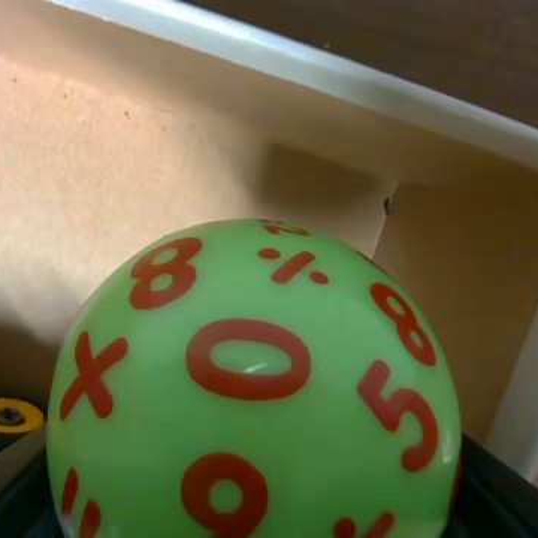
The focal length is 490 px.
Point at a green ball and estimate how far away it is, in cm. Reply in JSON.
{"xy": [253, 405], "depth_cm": 6.1}
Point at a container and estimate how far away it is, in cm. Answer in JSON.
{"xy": [14, 133], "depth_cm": 16.3}
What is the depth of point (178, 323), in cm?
6.5
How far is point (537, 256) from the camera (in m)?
0.087
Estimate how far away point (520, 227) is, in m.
0.094
